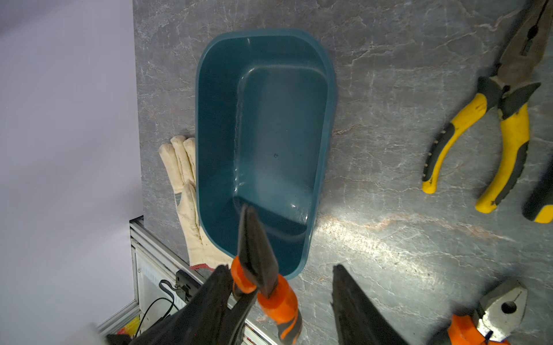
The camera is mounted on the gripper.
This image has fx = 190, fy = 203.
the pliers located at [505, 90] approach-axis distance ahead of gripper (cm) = 9.6
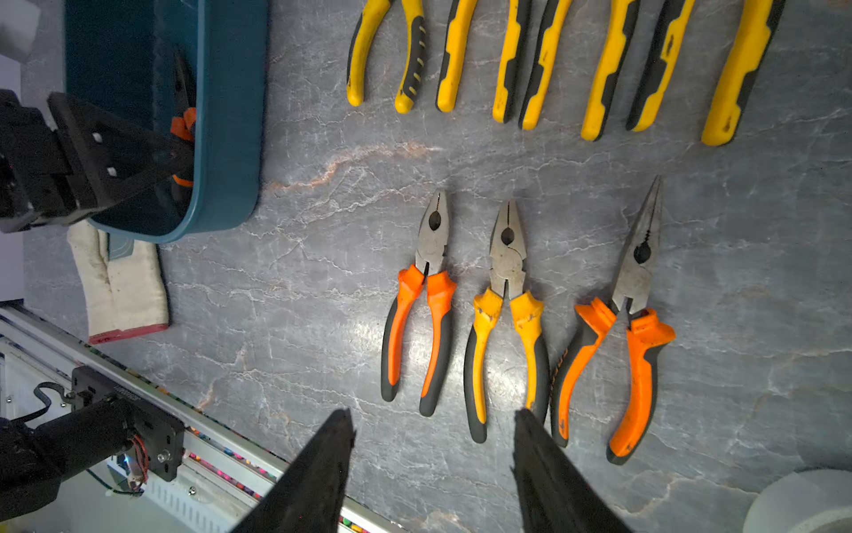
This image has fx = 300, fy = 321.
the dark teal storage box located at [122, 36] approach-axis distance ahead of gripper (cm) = 25.3
